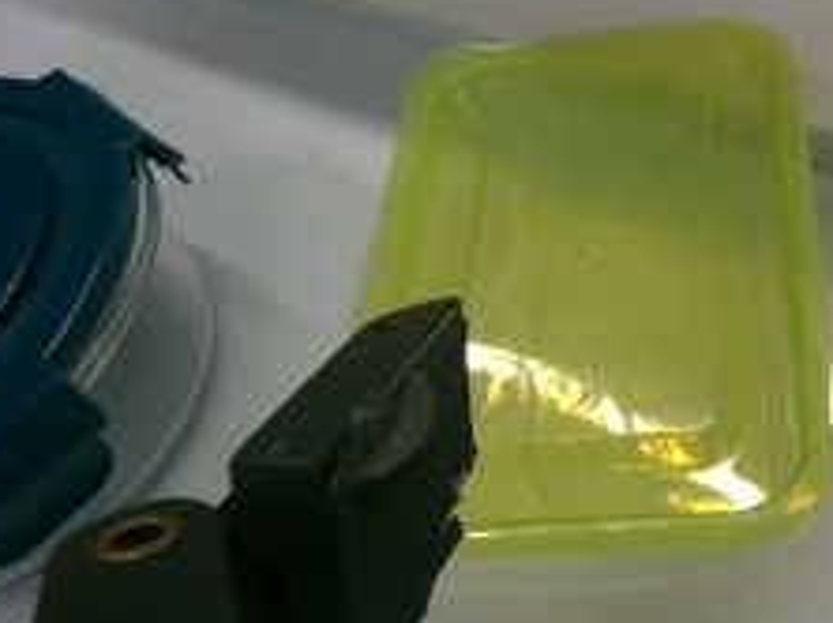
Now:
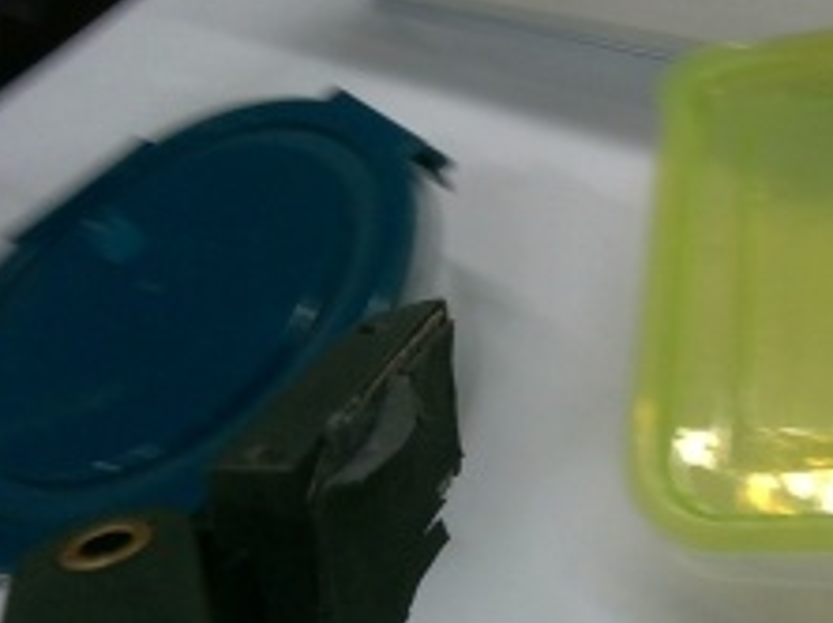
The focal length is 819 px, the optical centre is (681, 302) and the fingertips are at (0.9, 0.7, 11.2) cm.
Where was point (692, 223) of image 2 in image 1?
[419, 224]
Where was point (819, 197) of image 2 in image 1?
[550, 198]
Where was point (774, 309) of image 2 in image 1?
[499, 309]
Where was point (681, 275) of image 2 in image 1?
[400, 278]
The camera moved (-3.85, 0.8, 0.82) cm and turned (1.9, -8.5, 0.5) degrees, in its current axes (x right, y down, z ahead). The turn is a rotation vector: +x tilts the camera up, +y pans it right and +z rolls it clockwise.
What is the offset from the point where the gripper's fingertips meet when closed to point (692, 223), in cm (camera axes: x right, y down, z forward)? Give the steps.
Same point in image 1: (419, 224)
Lens distortion: small
Corrected for the turn = (419, 224) rotated by (-1.9, 8.5, -0.5) degrees = (548, 255)
Shift in x = 548 - 692 = -144 px
Pixels from centre = 548 - 681 = -133 px
Depth = (focal length * move right - pixels from centre * move ahead) / shift = (819 * (-3.85) - (-133) * 0.82) / (-144) = (-3153.15 - (-109.06)) / (-144) = -3044.09 / (-144) = 21.1 cm
Right of the camera = (x - centre x) * depth / focal length = (692 - 681) * 21.1 / 819 = 0.3 cm
Down from the camera = (y - centre y) * depth / focal length = (223 - 302) * 21.1 / 819 = -2.0 cm
Offset = (right, down, depth) - fingertips = (0.3, -2.0, 21.1) - (0.9, 0.7, 11.2) = (-0.6, -2.7, 9.9) cm
Between the fingers? no
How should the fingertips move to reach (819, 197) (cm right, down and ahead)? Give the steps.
Same point in image 1: (550, 198)
Lens distortion: small
Corrected for the turn = (550, 198) rotated by (-1.9, 8.5, -0.5) degrees = (672, 227)
Shift in x = 672 - 819 = -147 px
Pixels from centre = 672 - 681 = -9 px
Depth = (focal length * move right - pixels from centre * move ahead) / shift = (819 * (-3.85) - (-9) * 0.82) / (-147) = (-3153.15 - (-7.38)) / (-147) = -3145.77 / (-147) = 21.4 cm
Right of the camera = (x - centre x) * depth / focal length = (819 - 681) * 21.4 / 819 = 3.6 cm
Down from the camera = (y - centre y) * depth / focal length = (197 - 302) * 21.4 / 819 = -2.7 cm
Offset = (right, down, depth) - fingertips = (3.6, -2.7, 21.4) - (0.9, 0.7, 11.2) = (2.7, -3.4, 10.2) cm
Between the fingers? no
